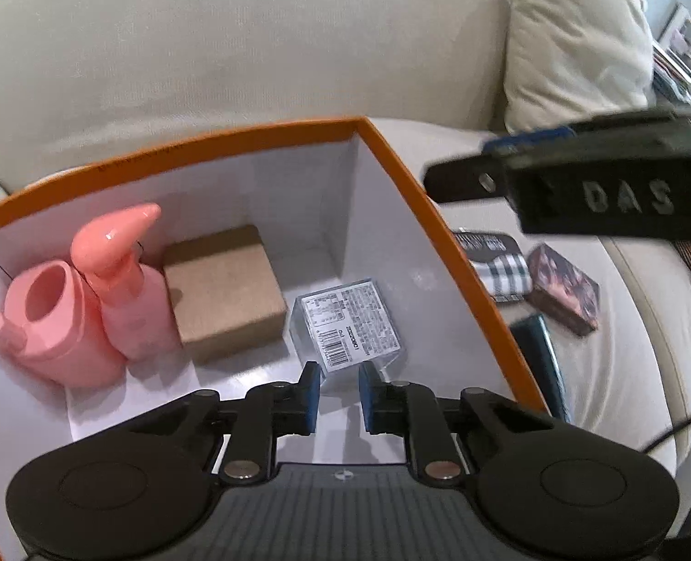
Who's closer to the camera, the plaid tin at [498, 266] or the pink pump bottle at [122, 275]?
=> It's the pink pump bottle.
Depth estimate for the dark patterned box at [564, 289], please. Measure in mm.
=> The camera is 236 mm from the dark patterned box at [564, 289].
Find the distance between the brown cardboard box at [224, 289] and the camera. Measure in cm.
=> Looks like 15.4 cm.
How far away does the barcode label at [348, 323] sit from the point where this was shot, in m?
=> 0.150 m.
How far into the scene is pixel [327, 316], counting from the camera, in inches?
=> Somewhere near 5.9 in.
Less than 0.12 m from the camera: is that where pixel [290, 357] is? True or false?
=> false
